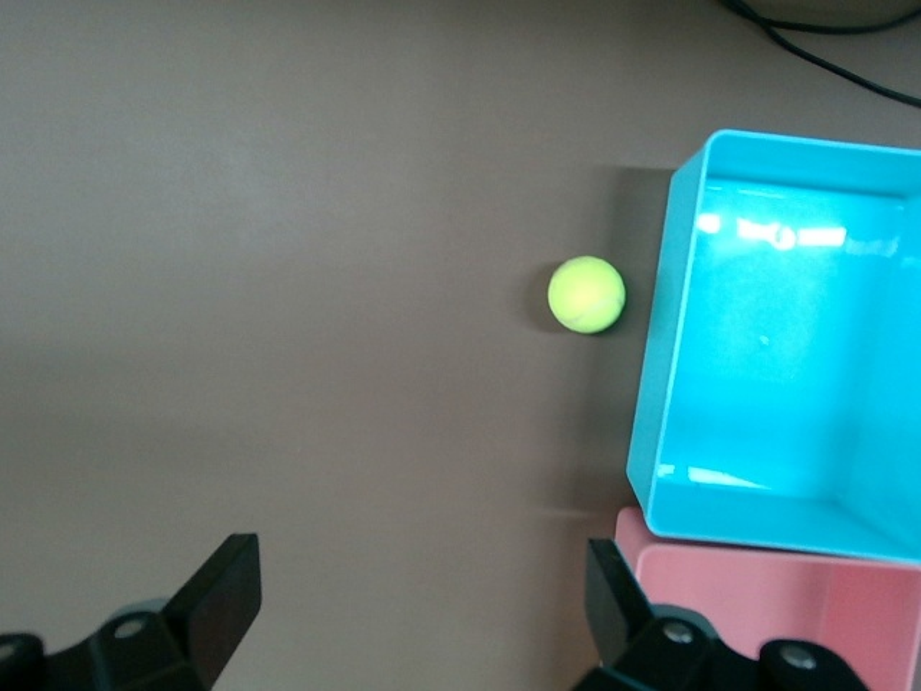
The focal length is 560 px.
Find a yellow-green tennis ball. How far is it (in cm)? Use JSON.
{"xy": [587, 294], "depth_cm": 46.5}
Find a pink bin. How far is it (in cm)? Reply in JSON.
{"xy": [779, 605], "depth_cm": 56.1}
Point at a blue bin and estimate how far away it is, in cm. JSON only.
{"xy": [779, 375], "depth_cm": 53.3}
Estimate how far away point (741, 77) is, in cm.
50.1
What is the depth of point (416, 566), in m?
0.56
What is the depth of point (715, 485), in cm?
54.8
